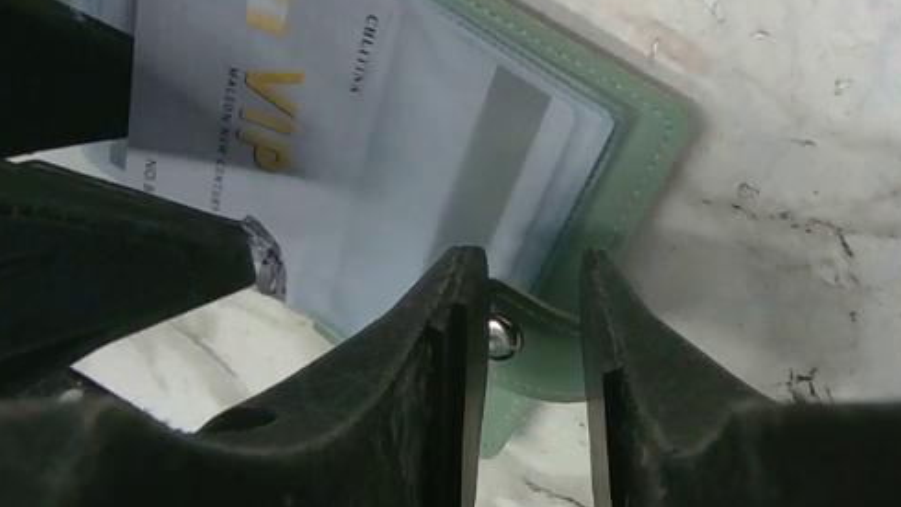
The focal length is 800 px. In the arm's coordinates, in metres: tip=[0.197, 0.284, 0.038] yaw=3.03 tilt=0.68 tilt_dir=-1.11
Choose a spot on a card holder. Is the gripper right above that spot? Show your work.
Card holder: at (541, 188)
Going straight down, the gripper lands at: (576, 226)
Error right in the image: about -0.007 m
Error up in the image: about 0.007 m
Image right, in the arm's axes = (cos(yaw), sin(yaw)) = (cos(3.03), sin(3.03)) = (-0.994, 0.111)
Image up, in the arm's axes = (-sin(yaw), cos(yaw)) = (-0.111, -0.994)
Move = error right * image right + error up * image up = -0.007 * (-0.994, 0.111) + 0.007 * (-0.111, -0.994) = (0.006, -0.008) m
Goal = tip + move = (0.197, 0.284) + (0.006, -0.008) = (0.203, 0.276) m
Length of the move = sqrt(0.006^2 + (-0.008)^2) = 0.010 m
Lined up (within 0.02 m)? 0.010 < 0.02, so yes
